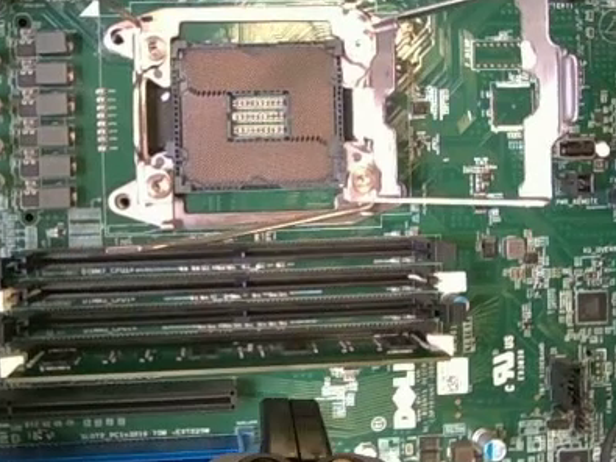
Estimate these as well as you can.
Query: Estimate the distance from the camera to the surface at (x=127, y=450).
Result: Along the camera's viewing axis, the surface at (x=127, y=450) is 213 millimetres out.
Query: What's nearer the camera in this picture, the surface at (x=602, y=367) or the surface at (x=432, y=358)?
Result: Of the surface at (x=602, y=367) and the surface at (x=432, y=358), the one in front from the camera's view is the surface at (x=432, y=358).
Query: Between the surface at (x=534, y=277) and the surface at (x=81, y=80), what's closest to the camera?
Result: Weighing the surface at (x=534, y=277) against the surface at (x=81, y=80) for camera distance, the nearer is the surface at (x=81, y=80).
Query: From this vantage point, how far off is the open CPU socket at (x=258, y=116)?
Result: The camera is separated from the open CPU socket at (x=258, y=116) by 211 millimetres.
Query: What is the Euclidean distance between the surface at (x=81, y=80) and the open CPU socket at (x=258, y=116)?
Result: The distance separating the surface at (x=81, y=80) and the open CPU socket at (x=258, y=116) is roughly 62 millimetres.
